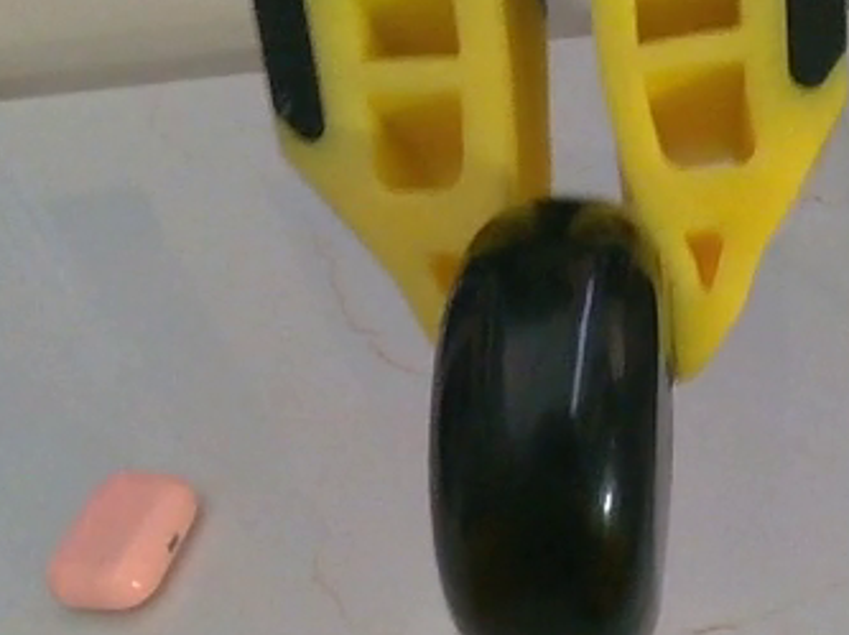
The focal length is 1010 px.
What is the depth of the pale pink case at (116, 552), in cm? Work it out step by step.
True size ≈ 5.7 cm
Edges: (84, 607), (163, 476)
Size in the image = √((163 - 84)² + (607 - 476)²) = 153 px
Depth = focal length × true size / size in the image = 1010 × 5.7 / 153 = 37.6 cm
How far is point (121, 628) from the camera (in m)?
0.372
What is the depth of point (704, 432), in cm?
39.1
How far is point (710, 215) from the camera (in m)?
0.104
